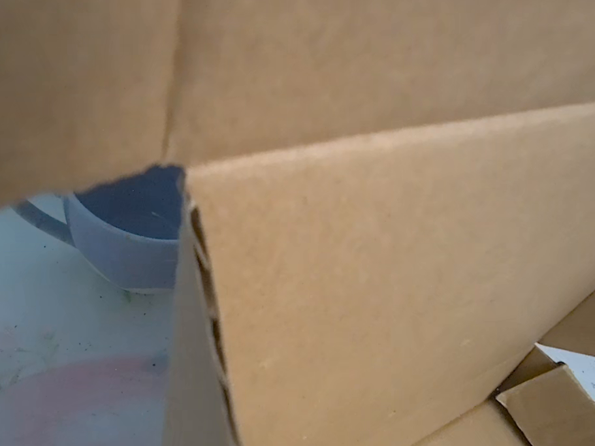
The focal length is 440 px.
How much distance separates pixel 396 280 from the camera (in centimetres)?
11.2

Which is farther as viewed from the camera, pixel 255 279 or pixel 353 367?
pixel 353 367

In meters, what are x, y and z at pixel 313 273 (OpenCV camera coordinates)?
(0.003, 0.010, 0.089)

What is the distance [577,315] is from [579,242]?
11.5 cm

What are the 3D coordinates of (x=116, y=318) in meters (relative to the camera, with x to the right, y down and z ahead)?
(-0.127, 0.062, 0.285)

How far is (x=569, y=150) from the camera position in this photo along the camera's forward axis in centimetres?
12.0

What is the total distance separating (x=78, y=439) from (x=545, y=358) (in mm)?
298

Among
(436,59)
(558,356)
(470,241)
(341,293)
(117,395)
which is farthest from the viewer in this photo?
(558,356)

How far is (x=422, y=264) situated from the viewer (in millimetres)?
115

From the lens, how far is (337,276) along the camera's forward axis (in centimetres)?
9.5

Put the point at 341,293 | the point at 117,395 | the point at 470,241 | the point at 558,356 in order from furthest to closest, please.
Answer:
the point at 558,356 > the point at 117,395 > the point at 470,241 > the point at 341,293

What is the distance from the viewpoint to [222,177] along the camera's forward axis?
0.203 feet

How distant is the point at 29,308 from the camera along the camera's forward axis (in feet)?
0.87

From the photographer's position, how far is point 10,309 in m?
0.26

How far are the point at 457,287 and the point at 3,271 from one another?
0.936ft

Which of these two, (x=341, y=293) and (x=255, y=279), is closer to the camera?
(x=255, y=279)

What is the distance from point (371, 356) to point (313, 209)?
0.08 meters

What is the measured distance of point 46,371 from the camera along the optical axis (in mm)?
240

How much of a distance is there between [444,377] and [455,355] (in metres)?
0.02

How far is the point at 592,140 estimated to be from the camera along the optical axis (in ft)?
0.40

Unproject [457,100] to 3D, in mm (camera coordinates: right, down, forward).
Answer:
(25, -18, 85)

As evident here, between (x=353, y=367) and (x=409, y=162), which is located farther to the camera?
(x=353, y=367)
